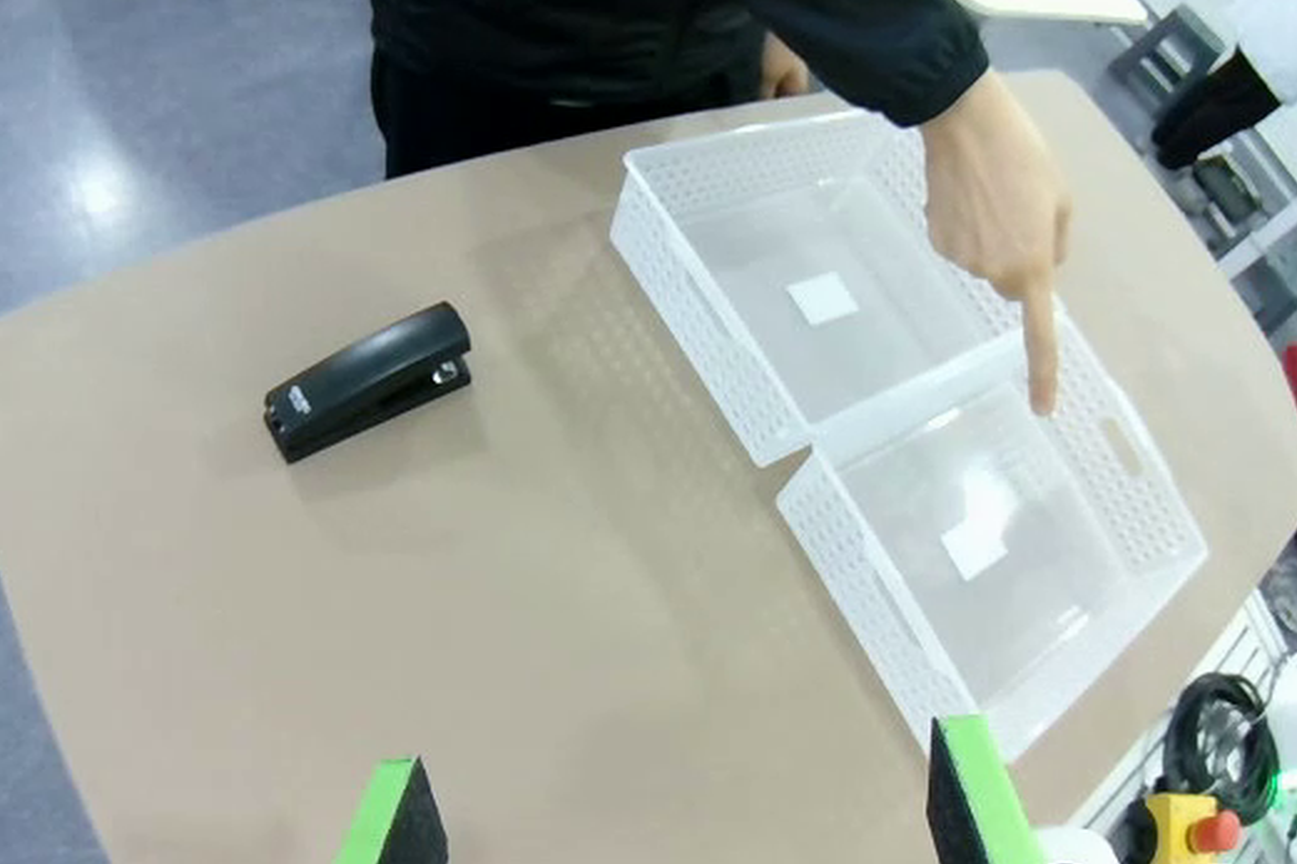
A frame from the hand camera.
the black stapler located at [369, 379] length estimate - 11.9 centimetres
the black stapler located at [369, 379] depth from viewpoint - 46.0 centimetres
